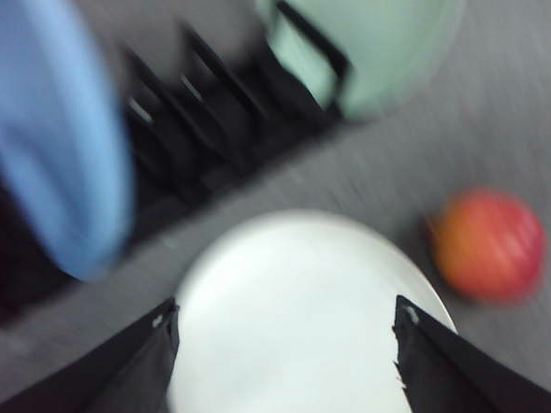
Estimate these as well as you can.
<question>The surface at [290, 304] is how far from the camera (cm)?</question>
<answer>32.2 cm</answer>
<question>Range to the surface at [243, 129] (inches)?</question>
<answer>14.4 in</answer>
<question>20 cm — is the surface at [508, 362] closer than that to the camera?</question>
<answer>no</answer>
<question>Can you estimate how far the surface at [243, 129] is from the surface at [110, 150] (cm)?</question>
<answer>15.4 cm</answer>
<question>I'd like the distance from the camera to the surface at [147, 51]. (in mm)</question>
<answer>415 mm</answer>
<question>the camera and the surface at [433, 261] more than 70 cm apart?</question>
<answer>no</answer>
